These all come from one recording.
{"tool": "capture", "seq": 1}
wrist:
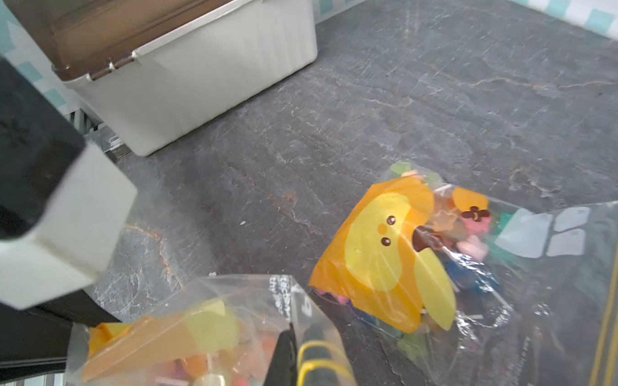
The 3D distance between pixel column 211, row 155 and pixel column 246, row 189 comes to 8.5 cm.
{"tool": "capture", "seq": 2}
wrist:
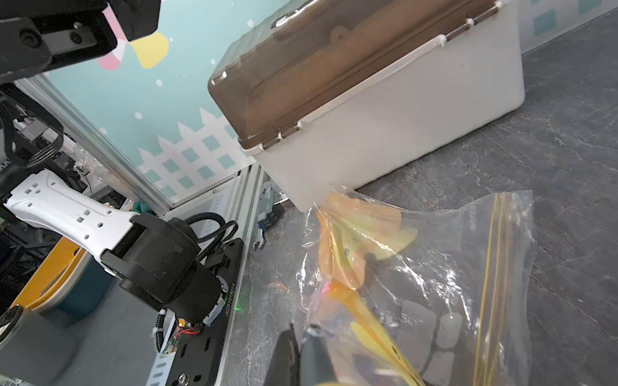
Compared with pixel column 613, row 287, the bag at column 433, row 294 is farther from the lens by 5.9 cm.
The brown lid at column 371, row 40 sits 32.5 cm from the camera.
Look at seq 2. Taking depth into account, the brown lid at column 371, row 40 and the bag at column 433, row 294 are 24.6 cm apart.
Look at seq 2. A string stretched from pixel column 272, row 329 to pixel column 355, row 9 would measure 33.6 cm.
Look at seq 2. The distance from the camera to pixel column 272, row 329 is 35.1 cm.
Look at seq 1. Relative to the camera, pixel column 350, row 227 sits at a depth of 27.8 cm.
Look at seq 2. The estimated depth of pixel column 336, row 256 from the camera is 33.9 cm.
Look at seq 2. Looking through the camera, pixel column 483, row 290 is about 26.2 cm away.
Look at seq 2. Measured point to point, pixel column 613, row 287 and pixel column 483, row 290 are 7.9 cm apart.
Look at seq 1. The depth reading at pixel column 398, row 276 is 24.2 cm.
